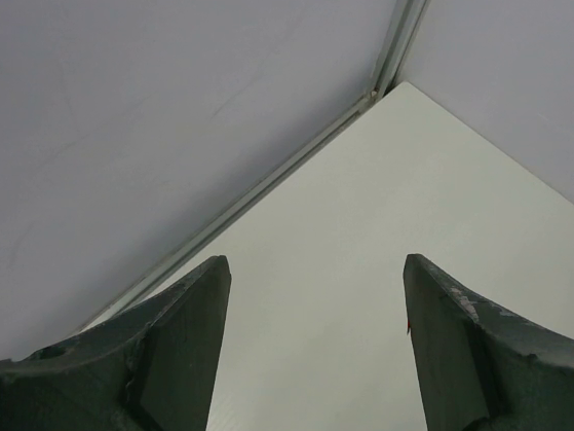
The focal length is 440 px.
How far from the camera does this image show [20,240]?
338 mm

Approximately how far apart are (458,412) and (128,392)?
6.4cm

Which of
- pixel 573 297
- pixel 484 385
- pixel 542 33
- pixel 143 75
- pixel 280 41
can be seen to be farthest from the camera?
pixel 573 297

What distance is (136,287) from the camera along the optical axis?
509 mm

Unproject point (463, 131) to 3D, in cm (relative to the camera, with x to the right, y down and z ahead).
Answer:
(25.7, -12.2, 62.3)

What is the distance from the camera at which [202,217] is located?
0.546m

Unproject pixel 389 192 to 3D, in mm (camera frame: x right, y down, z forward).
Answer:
(132, -29, 562)

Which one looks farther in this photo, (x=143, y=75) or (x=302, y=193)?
(x=302, y=193)

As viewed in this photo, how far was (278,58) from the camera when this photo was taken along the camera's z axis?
0.430m

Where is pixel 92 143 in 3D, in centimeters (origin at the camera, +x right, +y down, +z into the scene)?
(-13.7, -5.1, 32.5)

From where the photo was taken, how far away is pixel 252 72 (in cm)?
41.3

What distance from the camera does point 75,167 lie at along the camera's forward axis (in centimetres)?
32.7

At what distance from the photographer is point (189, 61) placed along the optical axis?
340 mm

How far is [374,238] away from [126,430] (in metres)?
0.475

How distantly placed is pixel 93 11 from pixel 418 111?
48.5 cm

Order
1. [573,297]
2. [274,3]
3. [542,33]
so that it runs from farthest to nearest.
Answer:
1. [573,297]
2. [542,33]
3. [274,3]

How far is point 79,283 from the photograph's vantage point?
1.446ft

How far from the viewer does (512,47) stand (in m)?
0.510

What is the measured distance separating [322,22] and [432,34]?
213 millimetres

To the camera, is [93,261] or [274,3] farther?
[93,261]

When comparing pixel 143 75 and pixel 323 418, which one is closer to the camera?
pixel 143 75

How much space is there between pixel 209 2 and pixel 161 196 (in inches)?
7.77

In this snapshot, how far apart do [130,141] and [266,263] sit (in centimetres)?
21.1
